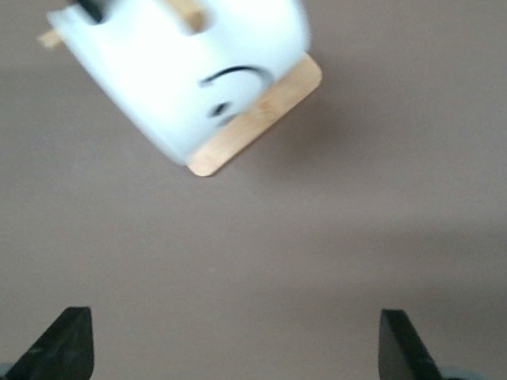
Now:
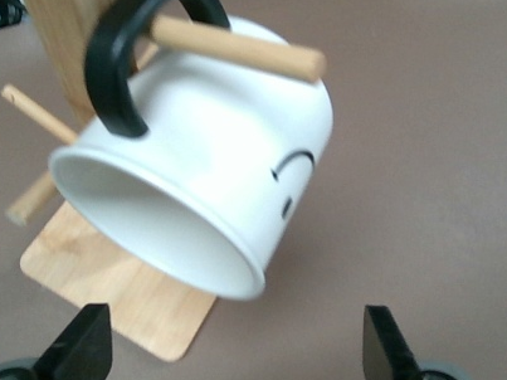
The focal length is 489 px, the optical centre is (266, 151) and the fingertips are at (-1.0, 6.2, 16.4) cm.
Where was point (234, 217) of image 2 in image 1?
[161, 116]
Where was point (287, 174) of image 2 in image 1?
[217, 84]
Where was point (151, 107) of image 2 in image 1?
out of view
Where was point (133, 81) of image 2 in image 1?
out of view
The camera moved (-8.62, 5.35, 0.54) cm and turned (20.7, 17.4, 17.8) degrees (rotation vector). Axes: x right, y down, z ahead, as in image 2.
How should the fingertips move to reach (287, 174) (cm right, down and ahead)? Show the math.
Match in image 1: (217, 84)
Lens distortion: small
Corrected for the turn = (217, 84) rotated by (-20.7, -17.4, -17.8) degrees = (64, 309)
Parallax in x = 64 − 287 = -223 px
Pixels from centre = 64 − 266 = -202 px
Depth = (focal length × move right − pixels from centre × move ahead) ÷ parallax = (489 × (-8.62) − (-202) × 0.54) ÷ (-223) = (-4215.18 − (-109.08)) ÷ (-223) = -4106.1 ÷ (-223) = 18.4 cm
Right of the camera = (x − centre x) × depth ÷ focal length = (287 − 266) × 18.4 ÷ 489 = 0.8 cm
Down from the camera = (y − centre y) × depth ÷ focal length = (174 − 151) × 18.4 ÷ 489 = 0.9 cm
Offset = (right, down, depth) − fingertips = (0.8, 0.9, 18.4) − (-1.0, 6.2, 16.4) = (1.8, -5.3, 2.0) cm
Between the fingers? no
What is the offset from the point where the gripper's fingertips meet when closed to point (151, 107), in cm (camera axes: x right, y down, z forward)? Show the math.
Match in image 1: out of view, so can't triangulate
Estimated depth ≈ 17.2 cm
Right of the camera = (x − centre x) × depth ÷ focal length = (151 − 266) × 17.2 ÷ 489 = -4.0 cm
Down from the camera = (y − centre y) × depth ÷ focal length = (107 − 151) × 17.2 ÷ 489 = -1.5 cm
Offset = (right, down, depth) − fingertips = (-4.0, -1.5, 17.2) − (-1.0, 6.2, 16.4) = (-3.0, -7.7, 0.8) cm
Between the fingers? no
